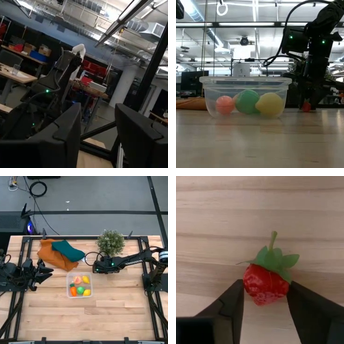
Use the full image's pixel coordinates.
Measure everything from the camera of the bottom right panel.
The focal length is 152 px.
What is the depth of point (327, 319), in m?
0.061
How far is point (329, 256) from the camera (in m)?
0.116
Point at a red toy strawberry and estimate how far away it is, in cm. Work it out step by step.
Location: (265, 283)
Edges: (255, 257), (288, 289)
Apparent size = sqrt((288 - 255)^2 + (289 - 257)^2) = 46 px
Actual size: about 3.1 cm
Distance = focal length * actual size / apparent size = 152 * 3.1 / 46 = 10.2 cm
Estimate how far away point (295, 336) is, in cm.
11.9
